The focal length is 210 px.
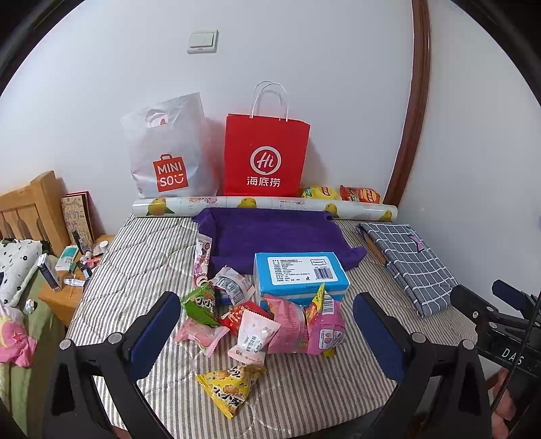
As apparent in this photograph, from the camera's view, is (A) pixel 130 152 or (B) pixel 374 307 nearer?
(B) pixel 374 307

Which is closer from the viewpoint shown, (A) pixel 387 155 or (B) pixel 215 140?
(B) pixel 215 140

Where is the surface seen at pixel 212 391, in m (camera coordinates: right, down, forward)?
(-0.066, 0.191, 0.195)

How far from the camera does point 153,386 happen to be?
195 millimetres

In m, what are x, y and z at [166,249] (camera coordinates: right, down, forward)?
(-0.227, 0.034, 0.434)

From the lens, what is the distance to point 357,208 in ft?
2.064

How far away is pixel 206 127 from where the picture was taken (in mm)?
502

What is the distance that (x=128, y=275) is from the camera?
1.158 feet

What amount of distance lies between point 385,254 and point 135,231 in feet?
2.128

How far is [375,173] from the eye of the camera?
2.459 ft

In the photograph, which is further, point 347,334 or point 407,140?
point 407,140

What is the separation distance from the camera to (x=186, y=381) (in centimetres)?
21.6

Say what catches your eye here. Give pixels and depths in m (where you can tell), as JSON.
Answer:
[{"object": "pink pack", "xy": [324, 330], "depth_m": 0.253}, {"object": "cluttered nightstand", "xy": [68, 280]}, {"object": "red paper bag", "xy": [267, 158], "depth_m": 0.546}, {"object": "blue box", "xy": [301, 275], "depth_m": 0.335}, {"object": "lemon-print roll", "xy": [264, 204], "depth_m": 0.562}, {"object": "white Miniso bag", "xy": [169, 155], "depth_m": 0.466}]

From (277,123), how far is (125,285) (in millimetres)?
521

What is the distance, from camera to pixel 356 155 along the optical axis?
695 mm

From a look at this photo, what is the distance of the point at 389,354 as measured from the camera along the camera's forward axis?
0.208ft

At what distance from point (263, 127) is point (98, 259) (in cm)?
71.1

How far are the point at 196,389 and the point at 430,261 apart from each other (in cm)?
64.6
